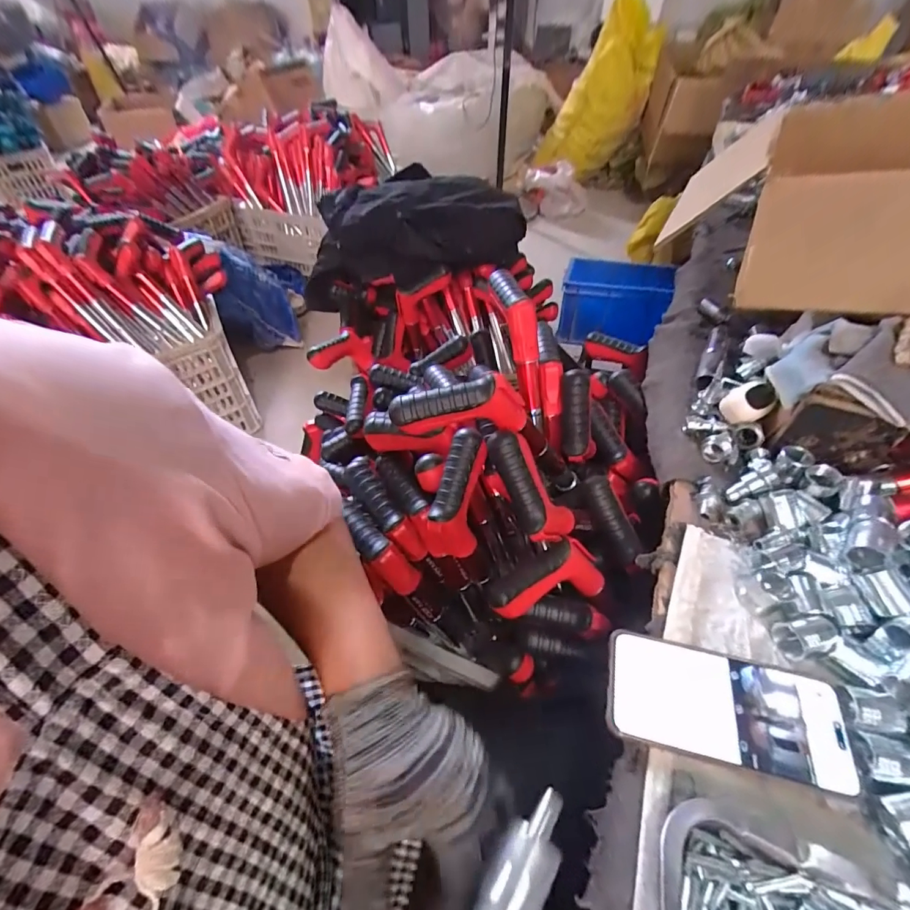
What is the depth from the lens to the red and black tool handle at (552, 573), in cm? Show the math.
Edges: (492, 609), (593, 559)
Real span parallel to the image plane ≈ 11.8 cm
Span in pixels = √((593 − 492)² + (609 − 559)²) = 113 px
Focal length ≈ 450 px
Depth = focal length × real span / span in pixels = 450 × 11.8 / 113 = 47.0 cm
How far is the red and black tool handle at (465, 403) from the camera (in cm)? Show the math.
Edges: (387, 409), (525, 408)
Real span parallel to the image plane ≈ 13.3 cm
Span in pixels = √((525 − 387)² + (409 − 408)²) = 138 px
Depth = focal length × real span / span in pixels = 450 × 13.3 / 138 = 43.4 cm
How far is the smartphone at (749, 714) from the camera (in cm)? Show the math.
Edges: (609, 680), (850, 742)
Real span parallel to the image plane ≈ 18.0 cm
Span in pixels = √((850 − 609)² + (742 − 680)²) = 249 px
Depth = focal length × real span / span in pixels = 450 × 18.0 / 249 = 32.5 cm
